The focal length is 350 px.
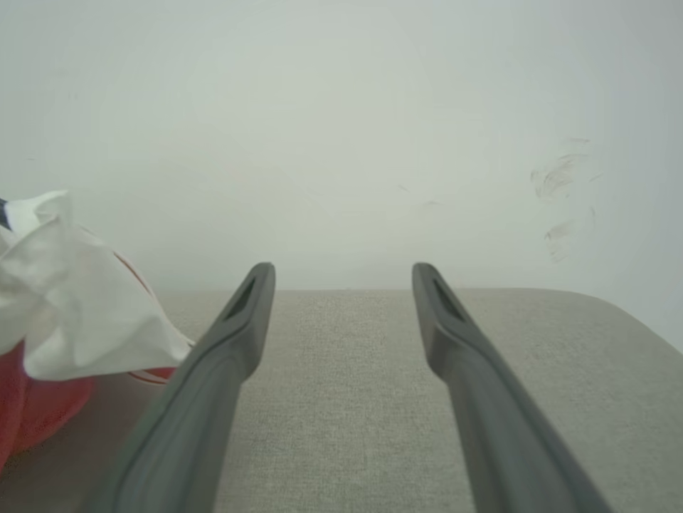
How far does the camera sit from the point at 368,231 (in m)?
0.569

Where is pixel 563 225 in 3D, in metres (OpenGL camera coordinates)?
(0.360, 0.051, -0.555)

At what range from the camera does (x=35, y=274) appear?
10.4cm

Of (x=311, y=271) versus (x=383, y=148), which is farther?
(x=311, y=271)

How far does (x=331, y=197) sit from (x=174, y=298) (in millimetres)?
270

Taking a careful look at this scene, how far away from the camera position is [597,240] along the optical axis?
56.3cm

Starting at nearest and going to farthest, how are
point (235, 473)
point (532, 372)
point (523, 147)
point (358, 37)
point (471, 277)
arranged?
point (235, 473) → point (532, 372) → point (358, 37) → point (523, 147) → point (471, 277)

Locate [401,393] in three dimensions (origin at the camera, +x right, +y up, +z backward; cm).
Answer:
(4.8, -10.8, -27.4)

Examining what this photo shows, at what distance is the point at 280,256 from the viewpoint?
1.936 ft

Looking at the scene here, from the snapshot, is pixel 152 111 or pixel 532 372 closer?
pixel 532 372

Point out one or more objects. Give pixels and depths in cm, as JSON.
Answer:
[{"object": "plain pale wall", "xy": [341, 107], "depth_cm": 49.6}]

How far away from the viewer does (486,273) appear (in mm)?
592

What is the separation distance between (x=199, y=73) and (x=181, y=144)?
0.345 feet

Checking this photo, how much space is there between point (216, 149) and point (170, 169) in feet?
0.272

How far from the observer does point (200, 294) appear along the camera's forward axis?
17.22 inches

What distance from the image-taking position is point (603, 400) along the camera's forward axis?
10.50 inches

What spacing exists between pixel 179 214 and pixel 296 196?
19.7cm

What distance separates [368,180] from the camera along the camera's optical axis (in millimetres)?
536
